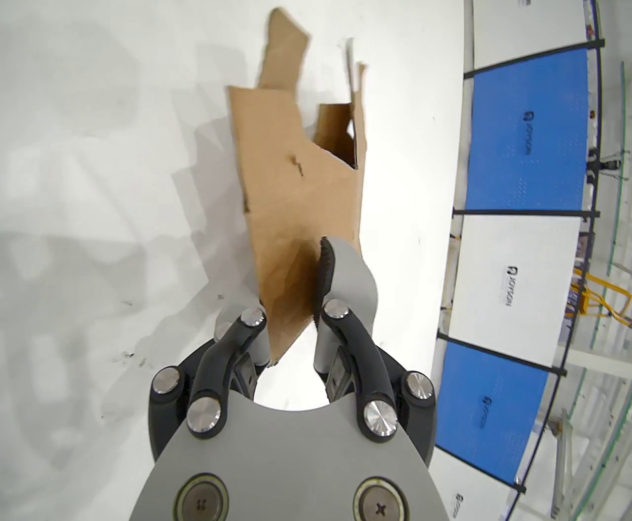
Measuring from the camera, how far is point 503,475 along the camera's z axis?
2.338 m

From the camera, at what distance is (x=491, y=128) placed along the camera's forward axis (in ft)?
7.571

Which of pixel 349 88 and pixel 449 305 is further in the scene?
pixel 449 305

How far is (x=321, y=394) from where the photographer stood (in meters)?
0.229

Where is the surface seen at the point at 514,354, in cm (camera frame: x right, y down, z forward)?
(214.1, 108.6, 227.4)

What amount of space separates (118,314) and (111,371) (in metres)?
0.030

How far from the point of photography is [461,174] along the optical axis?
255.7 cm

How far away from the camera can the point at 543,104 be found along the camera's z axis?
6.390 ft

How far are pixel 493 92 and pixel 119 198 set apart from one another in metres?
3.336

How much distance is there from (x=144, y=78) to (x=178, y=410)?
0.478ft

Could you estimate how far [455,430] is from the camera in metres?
2.751

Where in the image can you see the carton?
[296, 187]

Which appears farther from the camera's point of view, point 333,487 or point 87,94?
point 87,94

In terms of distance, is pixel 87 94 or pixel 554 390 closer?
pixel 87 94

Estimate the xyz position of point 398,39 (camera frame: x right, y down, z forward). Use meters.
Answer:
(0.110, -0.251, 0.266)

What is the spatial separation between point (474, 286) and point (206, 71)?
314.3cm

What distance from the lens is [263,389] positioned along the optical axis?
182mm

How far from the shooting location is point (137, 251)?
0.390 feet
